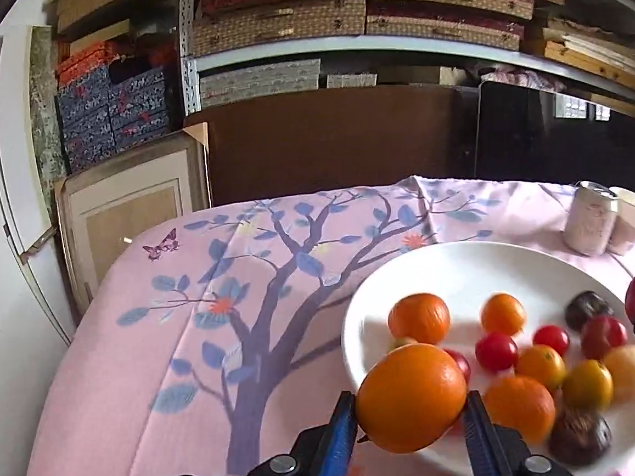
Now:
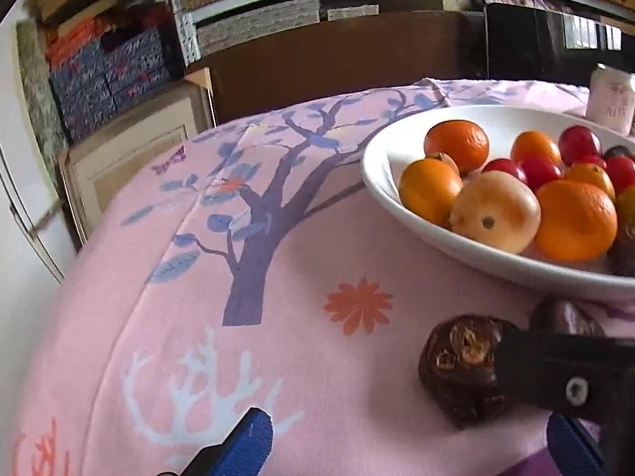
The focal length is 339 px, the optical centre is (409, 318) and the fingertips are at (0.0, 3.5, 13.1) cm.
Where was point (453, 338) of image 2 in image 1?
out of view
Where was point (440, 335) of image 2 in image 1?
out of view
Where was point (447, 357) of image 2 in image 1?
out of view
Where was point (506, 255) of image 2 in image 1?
[451, 468]
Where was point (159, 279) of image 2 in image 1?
[162, 409]
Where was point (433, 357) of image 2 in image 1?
out of view
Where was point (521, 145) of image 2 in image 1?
[487, 312]
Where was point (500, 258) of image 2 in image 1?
[446, 469]
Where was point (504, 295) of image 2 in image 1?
out of view
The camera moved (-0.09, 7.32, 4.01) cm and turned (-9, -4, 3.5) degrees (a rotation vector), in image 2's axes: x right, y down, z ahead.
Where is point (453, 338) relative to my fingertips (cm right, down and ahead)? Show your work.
In image 1: out of view, so can't triangulate
Depth by eye ≈ 12.4 cm
Right of the camera = (x - centre x) · depth / focal length = (453 - 409) · 12.4 / 339 = 1.6 cm
Down from the camera = (y - centre y) · depth / focal length = (338 - 318) · 12.4 / 339 = 0.7 cm
From the fingertips = (right, down, depth) - fingertips = (1.6, 0.7, 12.4) - (0.0, 3.5, 13.1) = (1.6, -2.8, -0.7) cm
Between the fingers? no
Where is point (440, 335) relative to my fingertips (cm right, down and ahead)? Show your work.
In image 1: out of view, so can't triangulate
Depth by eye ≈ 12.8 cm
Right of the camera = (x - centre x) · depth / focal length = (440 - 409) · 12.8 / 339 = 1.2 cm
Down from the camera = (y - centre y) · depth / focal length = (335 - 318) · 12.8 / 339 = 0.6 cm
From the fingertips = (right, down, depth) - fingertips = (1.2, 0.6, 12.8) - (0.0, 3.5, 13.1) = (1.2, -2.9, -0.3) cm
Between the fingers? no
